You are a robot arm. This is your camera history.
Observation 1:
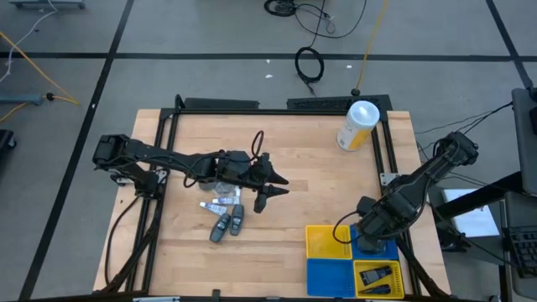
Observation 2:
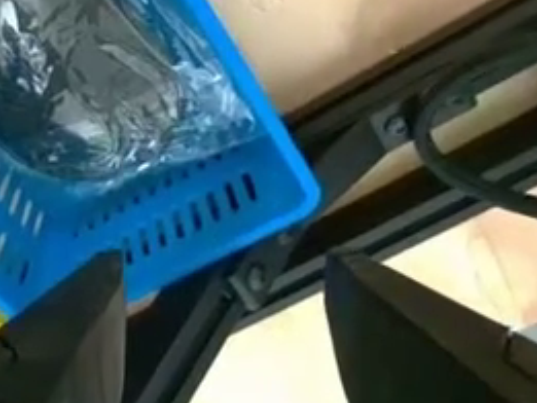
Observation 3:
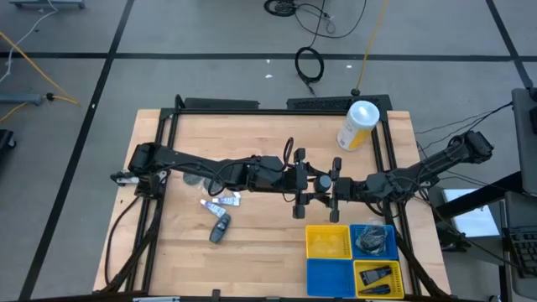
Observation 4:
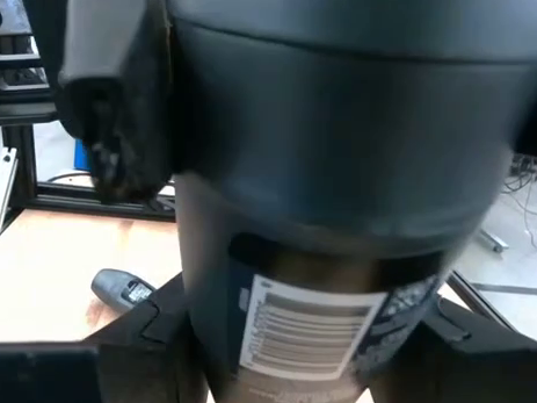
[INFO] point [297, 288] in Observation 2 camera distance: 12 inches
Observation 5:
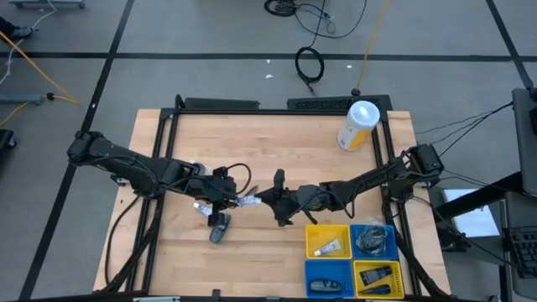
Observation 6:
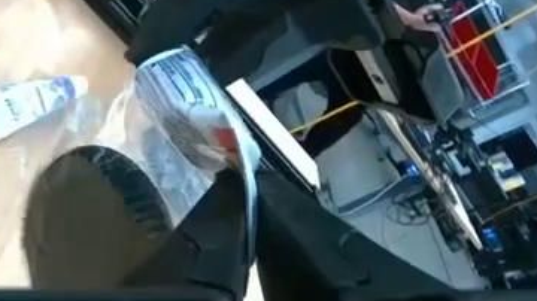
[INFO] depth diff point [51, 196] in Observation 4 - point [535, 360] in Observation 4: 24 inches
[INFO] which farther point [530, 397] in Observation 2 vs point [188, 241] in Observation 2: point [188, 241] in Observation 2
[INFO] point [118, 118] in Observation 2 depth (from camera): 8 inches
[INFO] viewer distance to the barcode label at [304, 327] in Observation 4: 2 inches
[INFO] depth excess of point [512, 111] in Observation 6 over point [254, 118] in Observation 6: 177 inches
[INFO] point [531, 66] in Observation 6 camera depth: 198 inches
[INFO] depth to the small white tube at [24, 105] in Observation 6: 12 inches
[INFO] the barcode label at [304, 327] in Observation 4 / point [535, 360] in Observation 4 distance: 1 inch
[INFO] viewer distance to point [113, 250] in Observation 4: 22 inches
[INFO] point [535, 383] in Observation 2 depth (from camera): 3 inches
